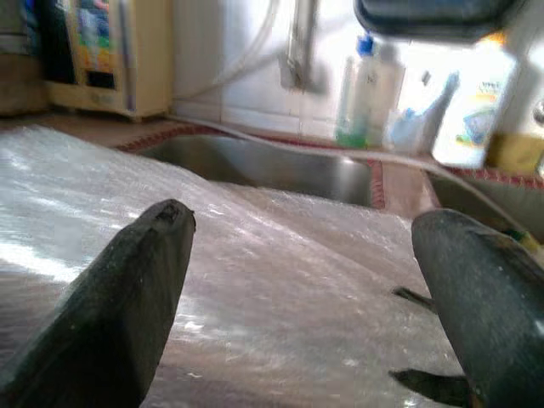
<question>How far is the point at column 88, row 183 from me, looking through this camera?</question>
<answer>around 34.0 cm</answer>
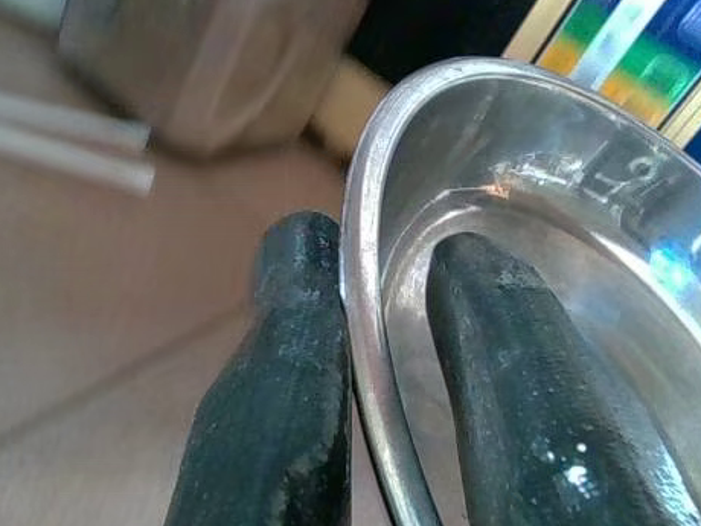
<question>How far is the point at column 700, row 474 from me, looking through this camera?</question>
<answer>around 16.4 cm</answer>
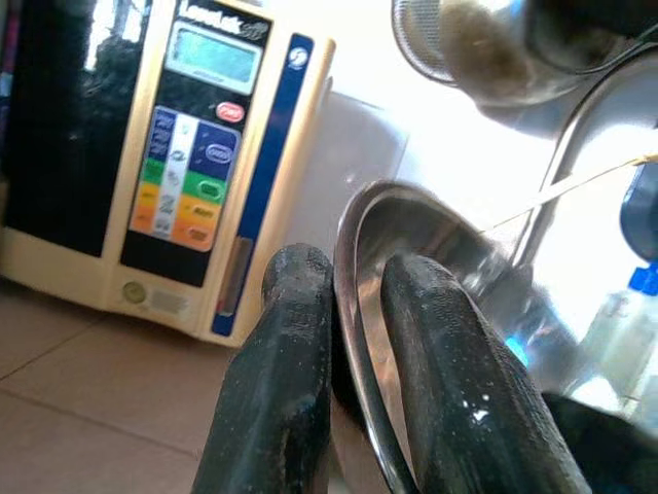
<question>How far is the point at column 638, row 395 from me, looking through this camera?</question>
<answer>around 50.7 cm</answer>
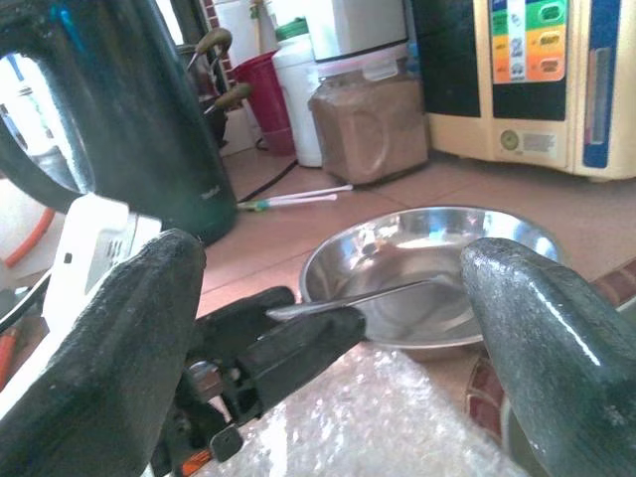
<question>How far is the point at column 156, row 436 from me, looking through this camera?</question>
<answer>around 7.2 cm</answer>
